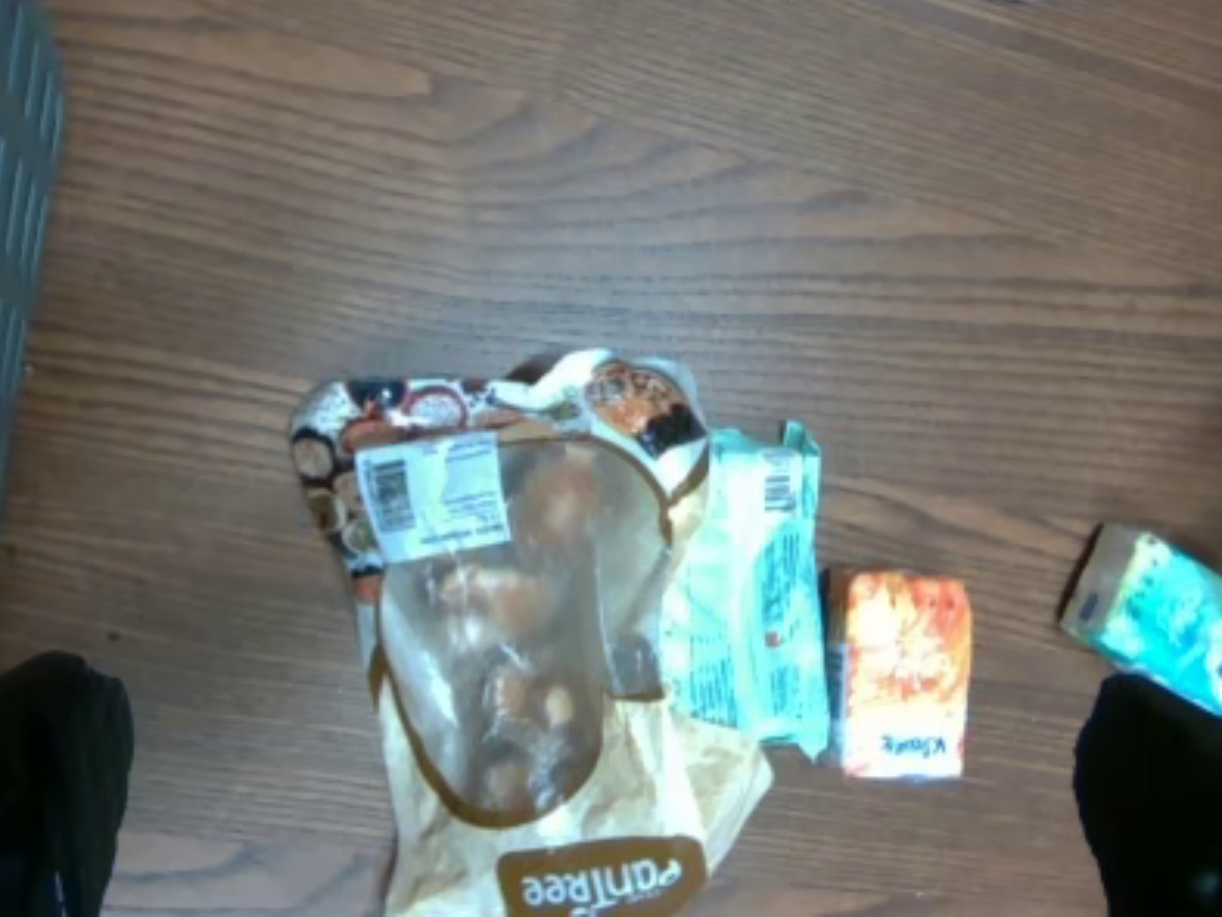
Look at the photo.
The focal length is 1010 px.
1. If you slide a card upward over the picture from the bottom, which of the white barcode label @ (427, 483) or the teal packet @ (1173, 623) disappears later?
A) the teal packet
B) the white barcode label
B
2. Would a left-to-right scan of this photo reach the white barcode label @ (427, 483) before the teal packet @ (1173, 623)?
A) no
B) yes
B
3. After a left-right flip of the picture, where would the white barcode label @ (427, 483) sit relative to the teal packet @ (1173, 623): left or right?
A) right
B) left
A
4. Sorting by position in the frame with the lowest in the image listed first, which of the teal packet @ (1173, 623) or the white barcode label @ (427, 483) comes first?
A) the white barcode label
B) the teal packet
B
